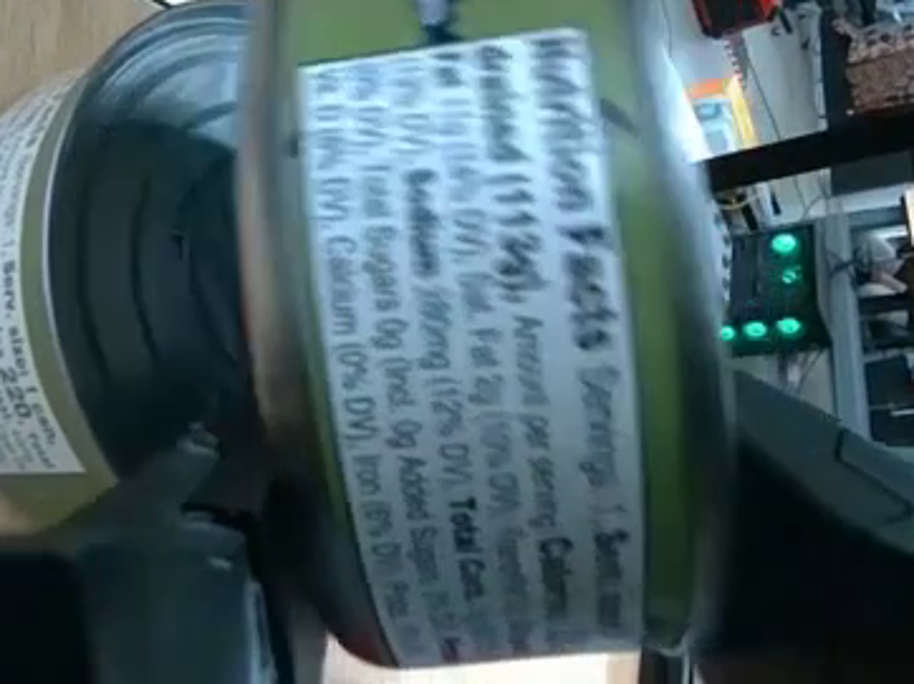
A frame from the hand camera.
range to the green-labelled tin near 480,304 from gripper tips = 0.042 m
